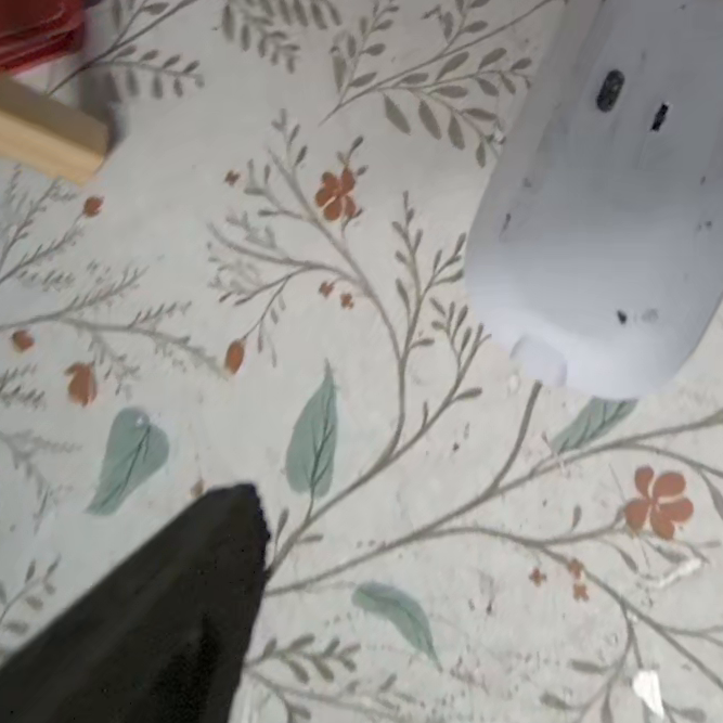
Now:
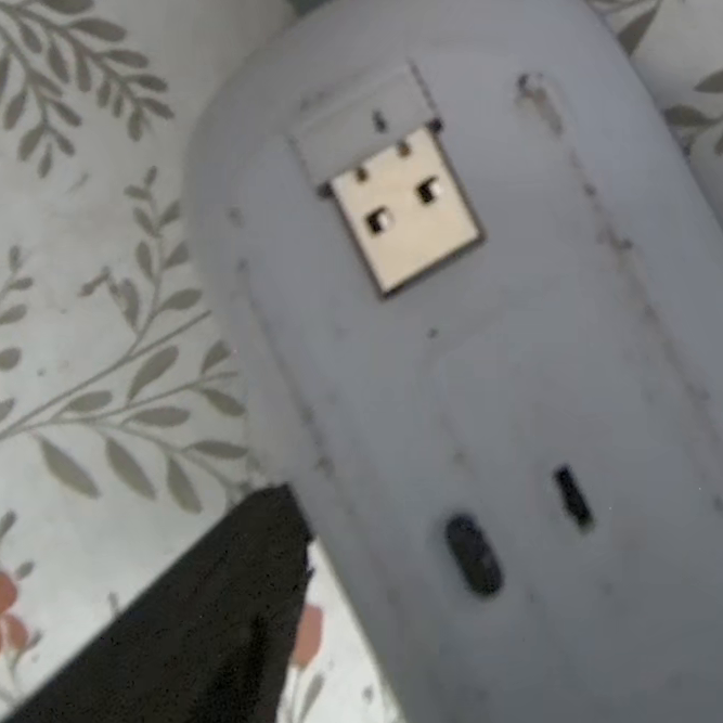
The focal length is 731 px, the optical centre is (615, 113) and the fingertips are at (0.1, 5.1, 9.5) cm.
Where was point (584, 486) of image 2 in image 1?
[668, 117]
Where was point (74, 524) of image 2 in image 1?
[393, 147]
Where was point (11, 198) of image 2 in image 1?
out of view
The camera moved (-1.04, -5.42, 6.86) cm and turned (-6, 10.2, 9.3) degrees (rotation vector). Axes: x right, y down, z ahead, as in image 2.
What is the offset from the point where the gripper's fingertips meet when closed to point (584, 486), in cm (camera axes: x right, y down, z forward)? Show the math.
Match in image 1: (668, 117)
Lens distortion: small
Corrected for the turn = (668, 117) rotated by (6, -10.2, -9.3) degrees = (532, 42)
Shift in y = 42 - 486 = -444 px
Pixels from centre = 42 - 113 = -71 px
Depth = (focal length * move down - pixels from centre * move ahead) / shift = (731 * (-5.42) - (-71) * 6.86) / (-444) = (-3962.02 - (-487.06)) / (-444) = -3474.96 / (-444) = 7.8 cm
Right of the camera ≈ -0.3 cm
Down from the camera ≈ 3.7 cm
From the fingertips = (right, down, depth) - fingertips = (-0.3, 3.7, 7.8) - (0.1, 5.1, 9.5) = (-0.4, -1.4, -1.7) cm
Would closing now pinch that exact spot? no
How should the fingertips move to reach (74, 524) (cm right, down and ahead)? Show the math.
Match in image 1: (393, 147)
Lens distortion: small
Corrected for the turn = (393, 147) rotated by (6, -10.2, -9.3) degrees = (245, 119)
Shift in y = 119 - 524 = -405 px
Pixels from centre = 119 - 113 = 6 px
Depth = (focal length * move down - pixels from centre * move ahead) / shift = (731 * (-5.42) - 6 * 6.86) / (-405) = (-3962.02 - 41.16) / (-405) = -4003.18 / (-405) = 9.9 cm
Right of the camera ≈ -7.3 cm
Down from the camera ≈ 5.2 cm
From the fingertips = (right, down, depth) - fingertips = (-7.3, 5.2, 9.9) - (0.1, 5.1, 9.5) = (-7.4, 0.1, 0.4) cm
Would closing now pinch that exact spot? no
